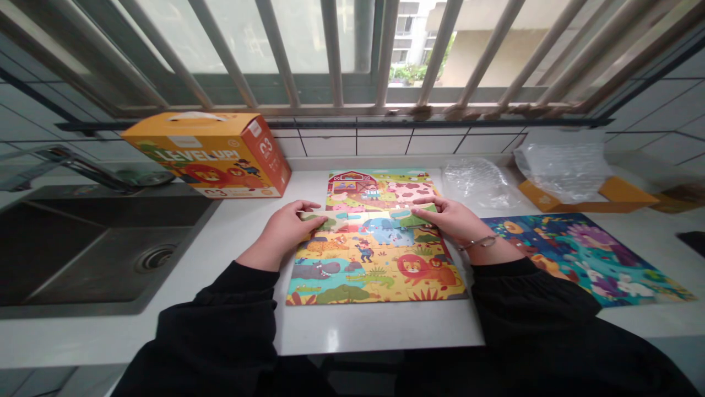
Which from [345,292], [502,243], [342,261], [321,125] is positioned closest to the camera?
[502,243]

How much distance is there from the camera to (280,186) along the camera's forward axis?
0.462 m

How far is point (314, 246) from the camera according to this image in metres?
0.368

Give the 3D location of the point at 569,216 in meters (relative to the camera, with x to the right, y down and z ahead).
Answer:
(0.513, 0.055, 0.428)

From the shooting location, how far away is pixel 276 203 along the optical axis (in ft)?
1.495

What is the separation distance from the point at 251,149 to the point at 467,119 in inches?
19.81

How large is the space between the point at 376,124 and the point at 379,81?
0.356 feet

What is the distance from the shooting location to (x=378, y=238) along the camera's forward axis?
14.99 inches

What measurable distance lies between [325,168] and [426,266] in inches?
17.23

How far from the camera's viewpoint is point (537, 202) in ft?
1.467

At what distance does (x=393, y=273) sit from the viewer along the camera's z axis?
1.077ft

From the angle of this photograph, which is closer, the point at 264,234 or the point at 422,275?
the point at 264,234

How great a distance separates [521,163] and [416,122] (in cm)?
29.9

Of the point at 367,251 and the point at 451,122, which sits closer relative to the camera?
the point at 367,251

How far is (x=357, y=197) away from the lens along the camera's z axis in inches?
18.76

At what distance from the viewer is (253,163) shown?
0.356m

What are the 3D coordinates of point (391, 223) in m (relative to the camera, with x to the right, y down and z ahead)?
(0.078, 0.074, 0.408)

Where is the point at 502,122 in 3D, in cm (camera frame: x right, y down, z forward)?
(37.0, -26.2, 45.2)

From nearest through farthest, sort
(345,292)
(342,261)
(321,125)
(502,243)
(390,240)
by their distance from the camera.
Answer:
(502,243), (345,292), (342,261), (390,240), (321,125)

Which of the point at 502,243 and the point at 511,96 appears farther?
the point at 511,96

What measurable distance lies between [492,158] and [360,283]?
0.596 meters

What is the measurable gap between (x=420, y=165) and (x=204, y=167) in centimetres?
56.1

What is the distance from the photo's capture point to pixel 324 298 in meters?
0.296
